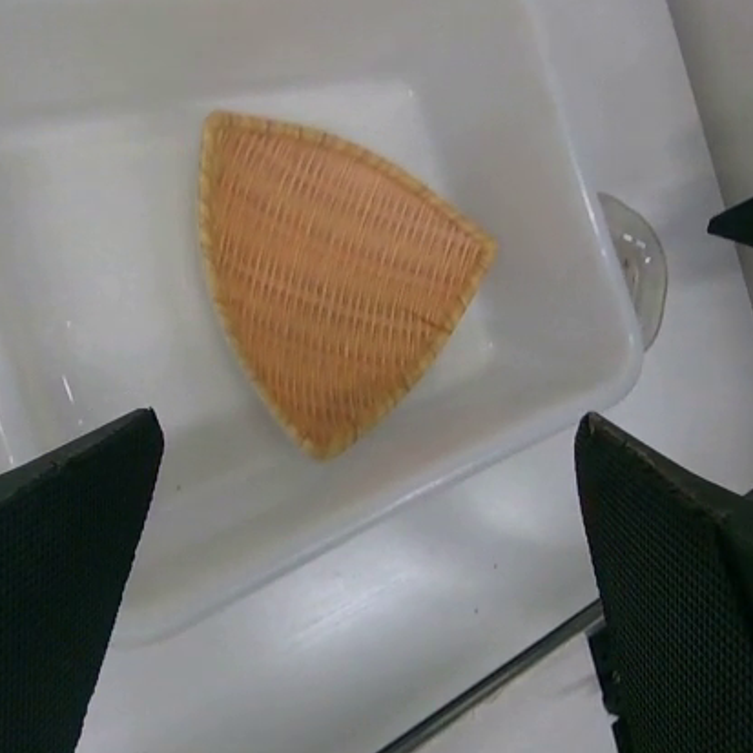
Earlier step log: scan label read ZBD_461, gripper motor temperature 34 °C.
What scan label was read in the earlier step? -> ZBD_461
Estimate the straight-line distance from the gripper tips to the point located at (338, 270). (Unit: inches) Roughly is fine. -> 14
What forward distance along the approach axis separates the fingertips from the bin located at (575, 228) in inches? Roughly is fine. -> 11
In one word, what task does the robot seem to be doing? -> Picking
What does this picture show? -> A wrist-camera view of a woven, tan, three-cornered object lying in a white plastic tub on a white surface, with dark gripper fingers at the edges.
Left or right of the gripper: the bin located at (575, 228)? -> right
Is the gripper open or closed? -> It is open.
